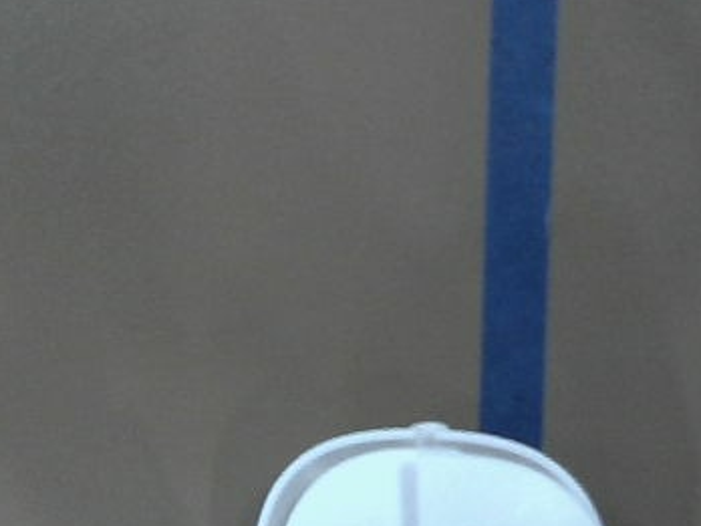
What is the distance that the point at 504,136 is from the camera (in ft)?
0.48

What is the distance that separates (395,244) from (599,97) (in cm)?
4.0

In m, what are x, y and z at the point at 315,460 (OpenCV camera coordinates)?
(-0.006, 0.034, 0.161)

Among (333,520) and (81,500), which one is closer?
(333,520)

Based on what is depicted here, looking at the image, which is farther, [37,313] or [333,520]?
[37,313]

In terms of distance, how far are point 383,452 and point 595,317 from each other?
1.59 inches

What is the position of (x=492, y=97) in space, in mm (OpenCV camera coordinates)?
(23, -26, 147)

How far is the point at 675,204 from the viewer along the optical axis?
14.5 centimetres

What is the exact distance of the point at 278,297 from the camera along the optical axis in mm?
159

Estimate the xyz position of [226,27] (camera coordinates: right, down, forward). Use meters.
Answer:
(-0.021, -0.039, 0.154)

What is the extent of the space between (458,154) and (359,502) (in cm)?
5.7

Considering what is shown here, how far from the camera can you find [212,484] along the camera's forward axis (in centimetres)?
16.5

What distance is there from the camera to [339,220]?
155 mm

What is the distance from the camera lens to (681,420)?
0.15 meters

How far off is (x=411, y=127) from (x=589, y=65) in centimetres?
2.9

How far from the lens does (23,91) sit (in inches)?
6.39

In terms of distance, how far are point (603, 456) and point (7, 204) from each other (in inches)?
4.36

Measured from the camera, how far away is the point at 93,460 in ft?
0.56

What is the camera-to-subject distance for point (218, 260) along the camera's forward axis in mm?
160

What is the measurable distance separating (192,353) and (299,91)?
1.92 inches
